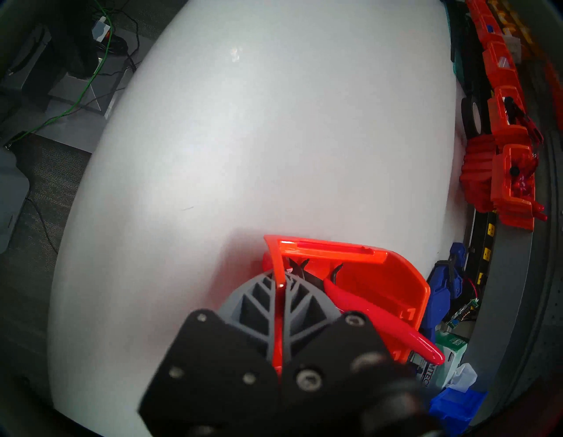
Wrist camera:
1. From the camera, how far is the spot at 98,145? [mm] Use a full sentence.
The spot at 98,145 appears at a camera distance of 121 mm.
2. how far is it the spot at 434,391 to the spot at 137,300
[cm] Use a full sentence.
A straight line from the spot at 434,391 to the spot at 137,300 would be 48.8 cm long.
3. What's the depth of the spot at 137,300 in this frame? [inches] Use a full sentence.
The z-distance from the camera to the spot at 137,300 is 5.3 in.
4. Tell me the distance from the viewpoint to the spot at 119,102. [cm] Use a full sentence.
Seen from the camera, the spot at 119,102 lies at a depth of 12.4 cm.
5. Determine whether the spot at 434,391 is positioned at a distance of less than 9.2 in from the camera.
no
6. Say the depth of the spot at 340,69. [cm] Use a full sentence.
The z-distance from the camera to the spot at 340,69 is 21.3 cm.
